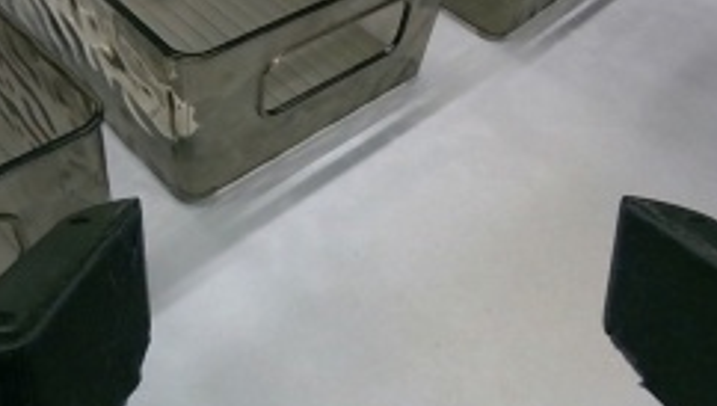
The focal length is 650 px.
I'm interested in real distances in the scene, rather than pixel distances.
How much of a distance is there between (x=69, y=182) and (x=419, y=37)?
182mm

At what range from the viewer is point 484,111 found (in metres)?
0.329

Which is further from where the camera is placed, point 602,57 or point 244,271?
point 602,57

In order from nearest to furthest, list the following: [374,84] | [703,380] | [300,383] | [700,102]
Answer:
[703,380], [300,383], [374,84], [700,102]

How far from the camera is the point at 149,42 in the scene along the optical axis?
0.206m

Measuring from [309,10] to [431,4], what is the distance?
8.8 centimetres

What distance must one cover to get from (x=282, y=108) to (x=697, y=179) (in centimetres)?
21.0

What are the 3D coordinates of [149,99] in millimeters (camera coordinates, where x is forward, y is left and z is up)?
(230, 76, 38)

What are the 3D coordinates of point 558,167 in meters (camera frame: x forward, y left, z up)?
(0.312, -0.095, 0.017)

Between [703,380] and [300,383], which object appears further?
[300,383]

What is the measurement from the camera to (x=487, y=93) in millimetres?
339

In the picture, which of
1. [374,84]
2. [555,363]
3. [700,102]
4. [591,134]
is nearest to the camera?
[555,363]

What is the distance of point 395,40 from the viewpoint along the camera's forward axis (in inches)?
11.56

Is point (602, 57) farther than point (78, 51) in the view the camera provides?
Yes

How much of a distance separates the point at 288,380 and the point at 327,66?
0.548 feet

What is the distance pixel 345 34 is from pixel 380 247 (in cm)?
13.7

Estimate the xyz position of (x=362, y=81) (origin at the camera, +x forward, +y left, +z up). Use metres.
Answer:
(0.294, -0.002, 0.056)

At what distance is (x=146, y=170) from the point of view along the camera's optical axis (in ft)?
0.872

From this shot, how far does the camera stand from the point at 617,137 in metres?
0.334

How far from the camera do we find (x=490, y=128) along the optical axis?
32.1 centimetres

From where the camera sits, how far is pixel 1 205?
17.0 centimetres

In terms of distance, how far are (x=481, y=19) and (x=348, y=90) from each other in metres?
0.119

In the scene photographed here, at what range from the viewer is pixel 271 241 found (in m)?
0.255
